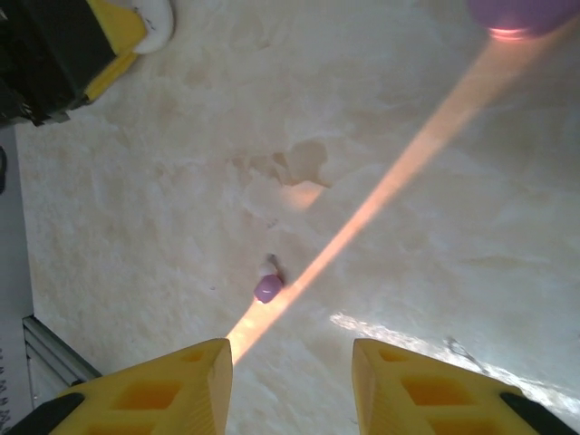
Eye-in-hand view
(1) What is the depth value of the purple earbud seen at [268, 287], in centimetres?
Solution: 22.9 cm
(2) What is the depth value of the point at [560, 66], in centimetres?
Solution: 13.4 cm
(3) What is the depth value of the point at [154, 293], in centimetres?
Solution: 33.7 cm
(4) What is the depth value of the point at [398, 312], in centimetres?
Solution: 18.8 cm
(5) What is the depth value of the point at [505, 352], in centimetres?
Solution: 15.9 cm
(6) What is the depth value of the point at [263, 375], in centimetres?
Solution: 25.9 cm
